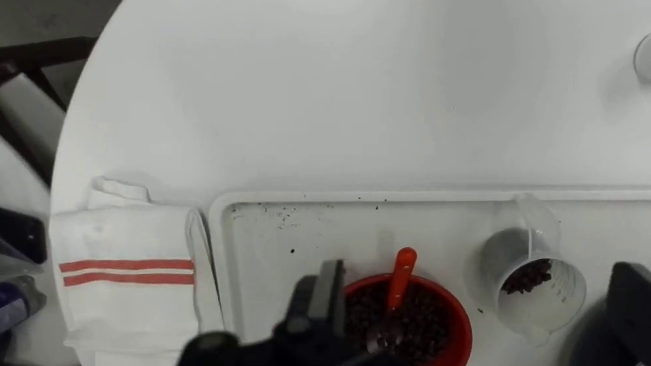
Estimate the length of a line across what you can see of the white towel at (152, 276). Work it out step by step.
Physical size ≈ 14.5 cm
Edges: (61, 289), (210, 268)
Size in the image = √((210 - 61)² + (289 - 268)²) = 150 px
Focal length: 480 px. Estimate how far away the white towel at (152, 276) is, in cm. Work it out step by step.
Distance from the camera = focal length × physical size / size in the image = 480 × 14.5 / 150 = 46.4 cm
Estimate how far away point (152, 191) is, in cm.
47.8
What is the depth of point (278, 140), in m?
0.464
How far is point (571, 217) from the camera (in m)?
0.500
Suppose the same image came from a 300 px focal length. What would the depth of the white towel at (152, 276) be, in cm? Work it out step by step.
Distance from the camera = focal length × physical size / size in the image = 300 × 14.5 / 150 = 29.0 cm
